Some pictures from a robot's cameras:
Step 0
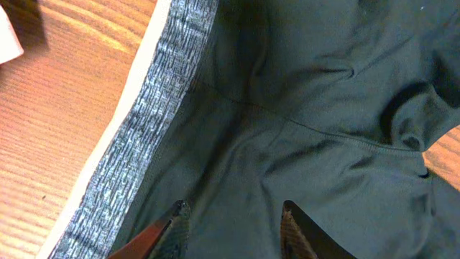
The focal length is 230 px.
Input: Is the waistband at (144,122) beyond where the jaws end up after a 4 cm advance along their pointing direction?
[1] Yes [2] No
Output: [1]
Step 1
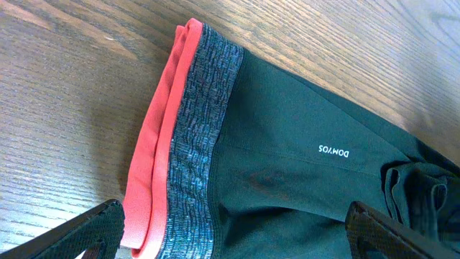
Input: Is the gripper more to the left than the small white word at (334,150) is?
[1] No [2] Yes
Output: [2]
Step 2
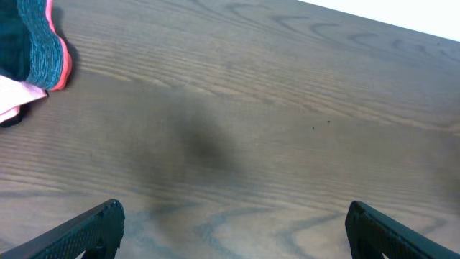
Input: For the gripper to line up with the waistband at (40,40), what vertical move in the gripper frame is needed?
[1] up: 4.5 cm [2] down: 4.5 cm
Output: [1]
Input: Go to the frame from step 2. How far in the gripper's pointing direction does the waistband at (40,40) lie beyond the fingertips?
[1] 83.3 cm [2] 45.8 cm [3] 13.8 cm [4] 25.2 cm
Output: [4]
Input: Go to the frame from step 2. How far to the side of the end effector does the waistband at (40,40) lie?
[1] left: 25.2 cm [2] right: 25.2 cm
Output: [1]
